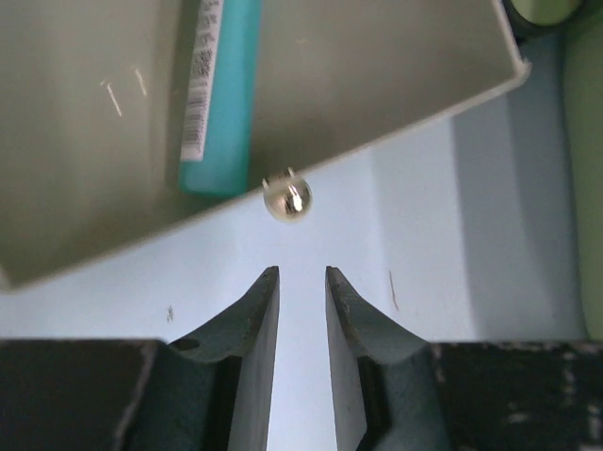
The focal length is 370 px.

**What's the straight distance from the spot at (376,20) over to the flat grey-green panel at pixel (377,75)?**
32 millimetres.

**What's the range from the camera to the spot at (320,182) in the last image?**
229 millimetres.

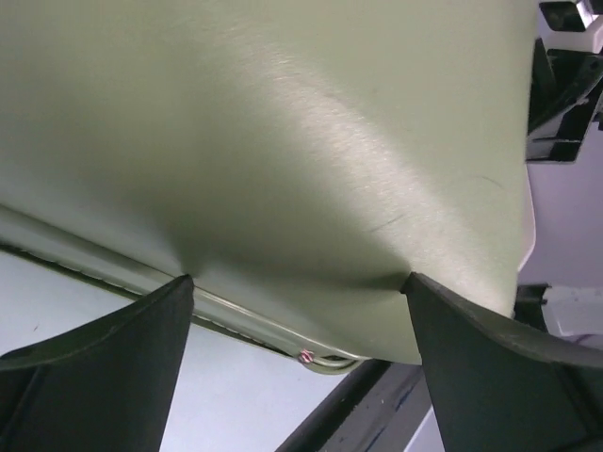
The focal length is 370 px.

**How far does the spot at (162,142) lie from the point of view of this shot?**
116 millimetres.

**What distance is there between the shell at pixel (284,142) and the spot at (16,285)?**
210 millimetres.

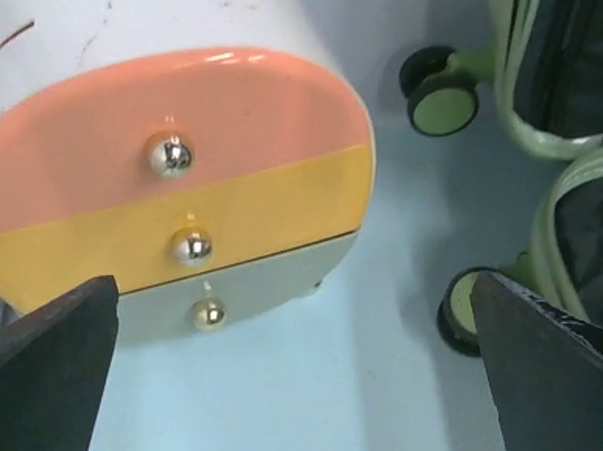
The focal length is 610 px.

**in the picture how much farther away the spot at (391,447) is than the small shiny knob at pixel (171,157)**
129 millimetres.

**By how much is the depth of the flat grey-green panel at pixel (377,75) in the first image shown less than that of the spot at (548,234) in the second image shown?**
598 millimetres.

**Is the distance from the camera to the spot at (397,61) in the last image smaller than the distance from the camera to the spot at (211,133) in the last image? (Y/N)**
N.

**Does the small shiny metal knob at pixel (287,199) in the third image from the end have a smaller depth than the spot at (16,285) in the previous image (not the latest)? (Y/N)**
Y.

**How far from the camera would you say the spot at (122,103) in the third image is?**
259 millimetres.

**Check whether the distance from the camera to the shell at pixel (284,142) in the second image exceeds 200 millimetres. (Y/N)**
N.

